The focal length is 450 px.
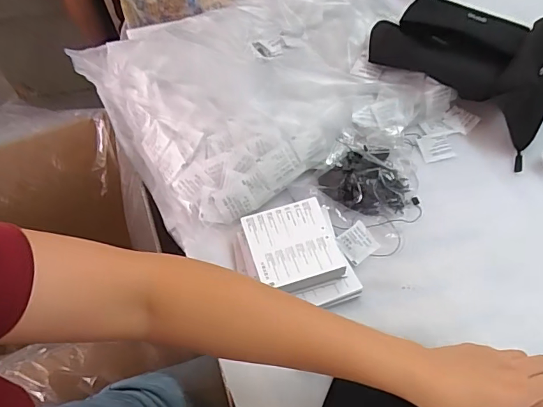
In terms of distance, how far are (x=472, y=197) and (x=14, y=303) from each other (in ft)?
1.62

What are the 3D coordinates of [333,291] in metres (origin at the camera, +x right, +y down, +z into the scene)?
(0.067, 0.095, 0.472)

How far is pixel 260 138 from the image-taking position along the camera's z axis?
1.825ft

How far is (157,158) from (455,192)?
377mm

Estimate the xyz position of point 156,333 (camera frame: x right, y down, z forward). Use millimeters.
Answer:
(-84, 96, 323)

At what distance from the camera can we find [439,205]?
548 mm

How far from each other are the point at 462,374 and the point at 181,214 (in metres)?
0.36

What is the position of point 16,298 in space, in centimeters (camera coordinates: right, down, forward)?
(-13.8, 5.3, 24.9)

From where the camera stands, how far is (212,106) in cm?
59.2

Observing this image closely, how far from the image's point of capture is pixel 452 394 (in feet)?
1.04

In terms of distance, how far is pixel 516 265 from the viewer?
474 millimetres

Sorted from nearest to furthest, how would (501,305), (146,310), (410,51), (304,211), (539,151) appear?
(146,310)
(501,305)
(304,211)
(539,151)
(410,51)

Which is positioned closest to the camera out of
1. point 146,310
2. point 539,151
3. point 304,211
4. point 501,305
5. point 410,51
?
point 146,310

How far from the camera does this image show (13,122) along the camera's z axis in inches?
41.17

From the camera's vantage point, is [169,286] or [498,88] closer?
[169,286]

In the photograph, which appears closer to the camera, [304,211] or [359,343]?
[359,343]

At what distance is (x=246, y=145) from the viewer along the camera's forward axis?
55.5cm

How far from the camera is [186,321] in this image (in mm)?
321

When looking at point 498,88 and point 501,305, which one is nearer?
point 501,305

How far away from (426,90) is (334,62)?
0.14 m

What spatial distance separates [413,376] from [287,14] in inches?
22.96

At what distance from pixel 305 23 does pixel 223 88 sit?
0.712 ft

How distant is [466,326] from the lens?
1.438 feet
